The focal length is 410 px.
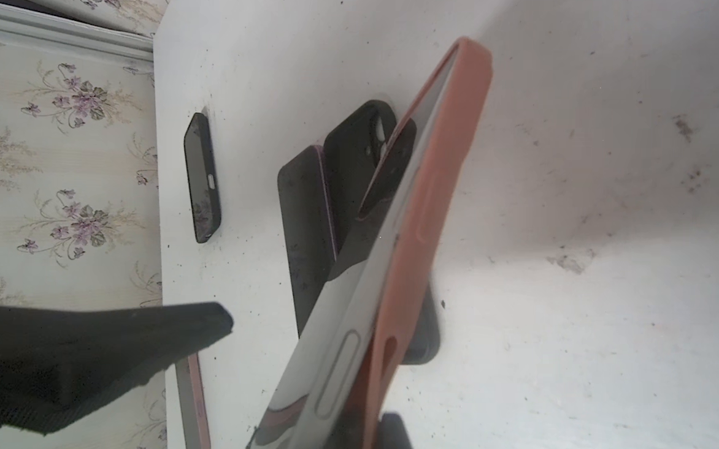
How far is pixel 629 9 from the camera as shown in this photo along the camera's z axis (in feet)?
0.496

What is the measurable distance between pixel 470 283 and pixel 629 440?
0.279 feet

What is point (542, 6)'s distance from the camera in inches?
6.98

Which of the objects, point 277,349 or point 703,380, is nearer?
point 703,380

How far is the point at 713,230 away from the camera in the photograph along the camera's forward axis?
13.6 centimetres

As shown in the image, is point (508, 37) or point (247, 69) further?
point (247, 69)

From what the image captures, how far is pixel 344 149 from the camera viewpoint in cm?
28.7

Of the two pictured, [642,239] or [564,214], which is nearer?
[642,239]

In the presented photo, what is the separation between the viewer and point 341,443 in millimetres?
82

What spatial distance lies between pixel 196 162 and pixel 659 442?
51.9cm

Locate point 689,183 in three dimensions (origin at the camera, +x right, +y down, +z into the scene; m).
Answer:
(0.114, -0.014, 0.140)

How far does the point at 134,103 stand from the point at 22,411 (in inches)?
31.74

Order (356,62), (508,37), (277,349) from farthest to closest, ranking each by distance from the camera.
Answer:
(277,349)
(356,62)
(508,37)

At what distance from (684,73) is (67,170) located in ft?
2.793

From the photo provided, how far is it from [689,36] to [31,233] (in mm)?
846

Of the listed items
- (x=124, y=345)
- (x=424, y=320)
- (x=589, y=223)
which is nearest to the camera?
(x=124, y=345)

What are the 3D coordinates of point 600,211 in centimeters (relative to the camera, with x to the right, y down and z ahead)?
(9.6, -0.5, 16.3)

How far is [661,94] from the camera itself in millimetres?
145

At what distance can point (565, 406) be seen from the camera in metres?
0.177

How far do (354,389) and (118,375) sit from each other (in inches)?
3.32

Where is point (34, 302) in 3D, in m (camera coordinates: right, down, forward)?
(-0.515, 0.114, 0.669)

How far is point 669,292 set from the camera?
0.146 meters

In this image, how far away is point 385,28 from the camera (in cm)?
25.8
